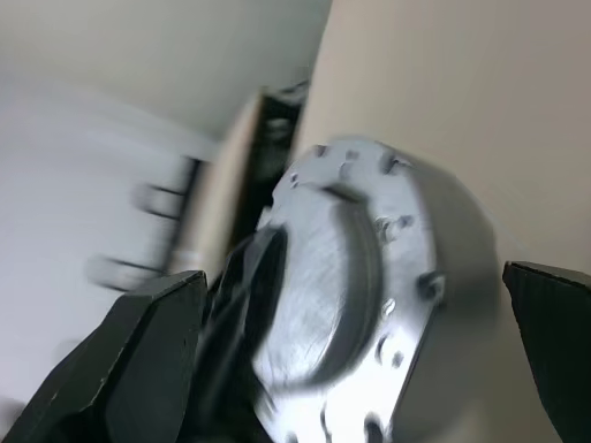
Input: What distance separates the surface at x=364, y=155 from the camera? No need to be exact.
Output: Estimated at 11cm.
Input: How far back from the lens is the surface at x=379, y=165? No need to be exact.
Output: That's 11cm.
Input: The surface at x=182, y=344 closer than 4cm to the lens? (yes/no)
Output: No.
Input: For the surface at x=421, y=376 and the surface at x=43, y=386, which is farther from the camera?
Output: The more distant is the surface at x=421, y=376.
Input: camera to the surface at x=379, y=235 distance pls
No need to be exact.
Output: Roughly 10cm from the viewpoint.
Input: Could you estimate how far the surface at x=447, y=270 is from the camera? No need to be exact.
Output: 9cm from the camera.
Input: How far apart are the surface at x=182, y=344 and the surface at x=43, y=386 in real space, point to point? No need to be exact.
Output: Approximately 3cm.
